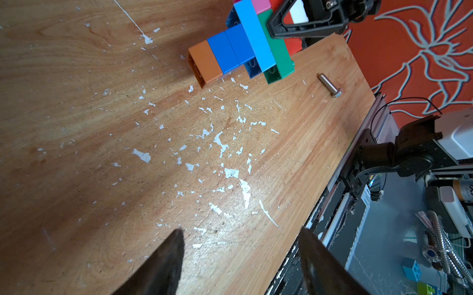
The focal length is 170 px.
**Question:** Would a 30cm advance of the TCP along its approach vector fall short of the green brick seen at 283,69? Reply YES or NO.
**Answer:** NO

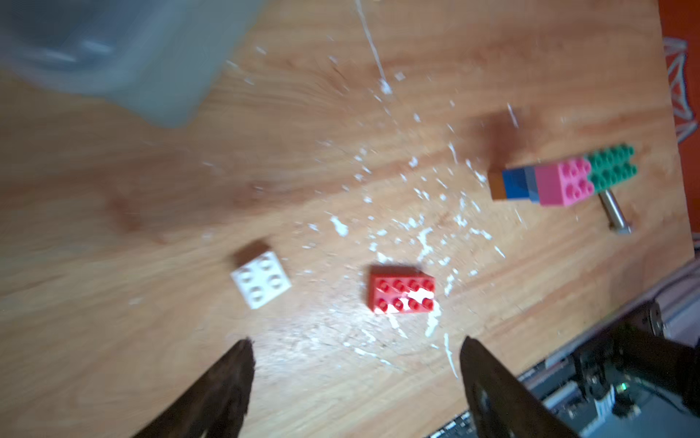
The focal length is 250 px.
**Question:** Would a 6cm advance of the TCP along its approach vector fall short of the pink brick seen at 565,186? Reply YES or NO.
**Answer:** YES

